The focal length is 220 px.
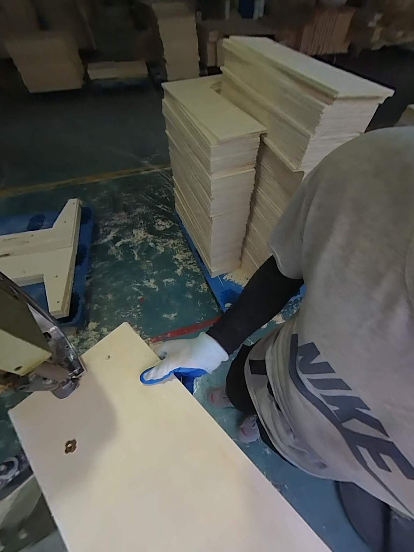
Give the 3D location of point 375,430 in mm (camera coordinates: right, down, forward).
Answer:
(173, 159, 227)

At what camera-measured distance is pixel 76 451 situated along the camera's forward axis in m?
0.325

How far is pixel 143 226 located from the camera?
6.896 ft

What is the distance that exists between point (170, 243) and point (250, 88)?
122.6 centimetres

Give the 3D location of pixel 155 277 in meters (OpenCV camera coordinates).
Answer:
(-0.407, 0.015, 1.737)

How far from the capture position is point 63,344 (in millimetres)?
391

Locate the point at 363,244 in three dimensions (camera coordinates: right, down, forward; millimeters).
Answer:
(143, -29, 202)

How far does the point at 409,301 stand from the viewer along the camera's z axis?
17.1cm

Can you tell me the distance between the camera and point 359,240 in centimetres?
20.5

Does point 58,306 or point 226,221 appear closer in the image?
point 226,221

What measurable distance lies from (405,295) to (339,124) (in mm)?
775

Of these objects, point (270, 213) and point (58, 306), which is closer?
point (270, 213)

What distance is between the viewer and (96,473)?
1.025ft

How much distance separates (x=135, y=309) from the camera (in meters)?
1.597

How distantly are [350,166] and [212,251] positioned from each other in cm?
115.7

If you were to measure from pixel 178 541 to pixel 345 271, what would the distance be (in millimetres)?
384

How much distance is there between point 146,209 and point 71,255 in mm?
911

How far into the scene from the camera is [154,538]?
0.915 feet

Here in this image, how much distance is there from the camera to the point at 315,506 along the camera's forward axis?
1.006 meters

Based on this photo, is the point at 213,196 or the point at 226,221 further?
the point at 226,221

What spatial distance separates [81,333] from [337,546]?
1.687 meters

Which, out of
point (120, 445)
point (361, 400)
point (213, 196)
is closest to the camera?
point (361, 400)

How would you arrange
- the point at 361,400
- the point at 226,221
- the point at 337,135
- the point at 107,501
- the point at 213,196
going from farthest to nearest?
the point at 226,221 → the point at 213,196 → the point at 337,135 → the point at 107,501 → the point at 361,400
